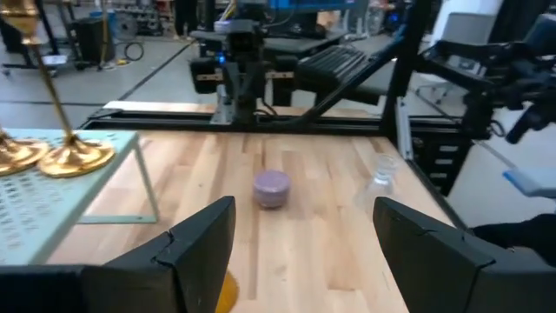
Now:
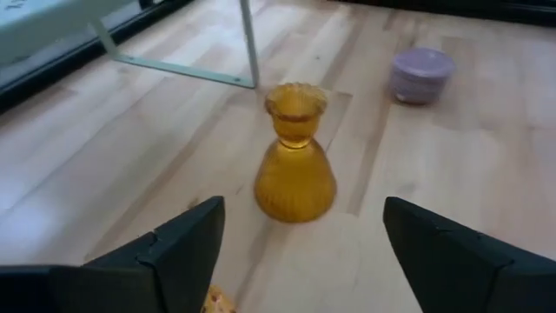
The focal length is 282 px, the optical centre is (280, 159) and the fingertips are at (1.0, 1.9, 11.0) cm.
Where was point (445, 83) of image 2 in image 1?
[288, 191]
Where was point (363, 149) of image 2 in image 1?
[248, 250]
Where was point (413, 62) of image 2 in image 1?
[266, 183]
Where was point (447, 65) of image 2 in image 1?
[286, 181]
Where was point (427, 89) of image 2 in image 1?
[279, 199]
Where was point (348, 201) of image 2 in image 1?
[248, 290]
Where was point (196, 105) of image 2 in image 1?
[109, 249]
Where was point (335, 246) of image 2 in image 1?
out of view
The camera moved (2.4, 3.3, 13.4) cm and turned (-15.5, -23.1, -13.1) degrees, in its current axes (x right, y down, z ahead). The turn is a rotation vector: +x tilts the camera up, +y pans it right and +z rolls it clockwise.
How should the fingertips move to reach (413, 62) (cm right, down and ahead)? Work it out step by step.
In image 1: (266, 183)
Lens distortion: small
With the camera's turn undone = (266, 183) rotated by (15.5, 23.1, 13.1) degrees = (388, 115)
Parallax in y = 115 − 62 = 53 px
Pixels from centre = 115 − 159 = -44 px
Depth = (focal length × move down − pixels from centre × move ahead) / parallax = (282 × 3.3 − (-44) × 13.4) / 53 = (930.6 − (-589.6)) / 53 = 1520.2 / 53 = 28.7 cm
Right of the camera = (x − centre x) × depth / focal length = (413 − 280) × 28.7 / 282 = 13.5 cm
Down from the camera = (y − centre y) × depth / focal length = (62 − 159) × 28.7 / 282 = -9.9 cm
Offset = (right, down, depth) − fingertips = (13.5, -9.9, 28.7) − (1.0, 1.9, 11.0) = (12.5, -11.8, 17.7) cm
Between the fingers? no
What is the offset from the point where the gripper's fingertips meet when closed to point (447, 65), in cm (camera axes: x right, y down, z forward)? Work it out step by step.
In image 1: (286, 181)
Lens distortion: small
With the camera's turn undone = (286, 181) rotated by (15.5, 23.1, 13.1) degrees = (412, 117)
Parallax in y = 117 − 65 = 52 px
Pixels from centre = 117 − 159 = -42 px
Depth = (focal length × move down − pixels from centre × move ahead) / parallax = (282 × 3.3 − (-42) × 13.4) / 52 = (930.6 − (-562.8)) / 52 = 1493.4 / 52 = 28.7 cm
Right of the camera ≈ 17.2 cm
Down from the camera ≈ -9.6 cm
Offset = (right, down, depth) − fingertips = (17.2, -9.6, 28.7) − (1.0, 1.9, 11.0) = (16.2, -11.5, 17.7) cm
Between the fingers? no
